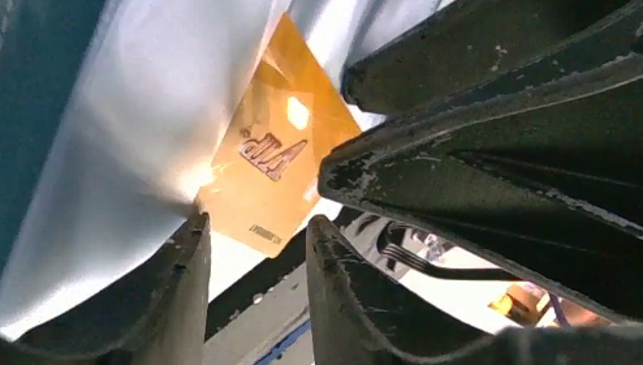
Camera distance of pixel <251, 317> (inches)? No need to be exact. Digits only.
9

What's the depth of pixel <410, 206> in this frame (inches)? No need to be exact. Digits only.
6

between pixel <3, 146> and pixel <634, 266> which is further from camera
pixel <634, 266>

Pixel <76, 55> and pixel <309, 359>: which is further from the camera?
pixel <309, 359>

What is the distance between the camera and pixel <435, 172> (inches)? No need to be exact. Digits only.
5

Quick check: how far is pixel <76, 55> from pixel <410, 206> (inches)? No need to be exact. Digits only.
3

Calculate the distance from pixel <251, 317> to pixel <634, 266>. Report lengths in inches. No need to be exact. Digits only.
6

